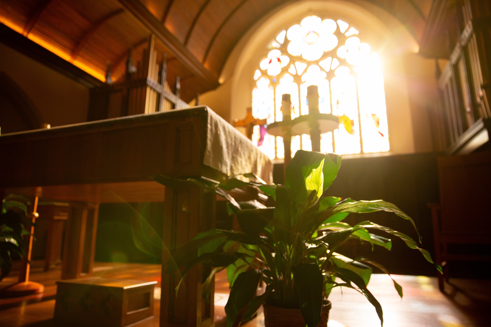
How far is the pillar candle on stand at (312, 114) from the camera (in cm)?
177.3
